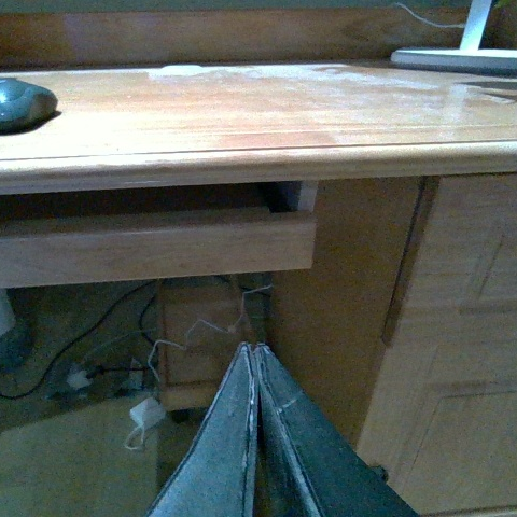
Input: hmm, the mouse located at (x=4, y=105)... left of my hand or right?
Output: For the mouse located at (x=4, y=105), it's left.
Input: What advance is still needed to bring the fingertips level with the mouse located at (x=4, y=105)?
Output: Approx. 12.1 inches.
